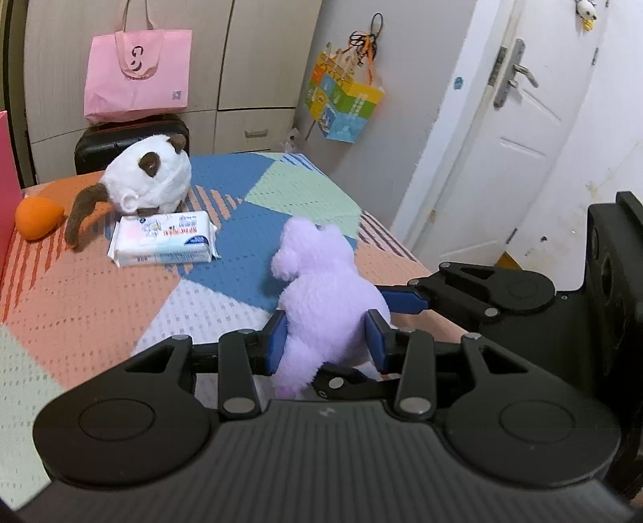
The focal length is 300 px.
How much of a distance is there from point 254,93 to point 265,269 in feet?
3.262

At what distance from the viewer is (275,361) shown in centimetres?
11.6

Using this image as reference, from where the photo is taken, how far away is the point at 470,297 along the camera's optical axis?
155 millimetres

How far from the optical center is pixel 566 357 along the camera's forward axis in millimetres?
94

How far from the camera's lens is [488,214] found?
1058 mm

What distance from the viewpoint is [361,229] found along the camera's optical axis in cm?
31.7

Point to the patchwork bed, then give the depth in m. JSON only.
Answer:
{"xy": [101, 290], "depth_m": 0.175}

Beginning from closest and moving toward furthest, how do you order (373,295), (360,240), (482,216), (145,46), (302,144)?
(373,295), (360,240), (145,46), (482,216), (302,144)

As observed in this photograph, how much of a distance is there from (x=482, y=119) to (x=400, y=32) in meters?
0.336

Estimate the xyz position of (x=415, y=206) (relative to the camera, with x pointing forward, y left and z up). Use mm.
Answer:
(843, -264, 123)

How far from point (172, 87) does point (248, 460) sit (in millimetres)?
905

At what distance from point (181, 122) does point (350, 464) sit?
0.957 metres

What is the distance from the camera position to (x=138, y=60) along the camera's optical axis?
0.590 meters

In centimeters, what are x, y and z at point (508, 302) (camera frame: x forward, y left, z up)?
(13.8, -9.8, -2.9)

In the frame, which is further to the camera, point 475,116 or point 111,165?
point 475,116

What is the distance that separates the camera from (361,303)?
0.158 metres

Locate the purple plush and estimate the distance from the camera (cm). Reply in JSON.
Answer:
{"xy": [326, 298], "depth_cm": 15.5}

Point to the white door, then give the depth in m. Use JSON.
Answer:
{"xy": [519, 133], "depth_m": 0.808}

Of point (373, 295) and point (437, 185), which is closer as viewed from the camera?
point (373, 295)

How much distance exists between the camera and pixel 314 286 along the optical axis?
161 mm
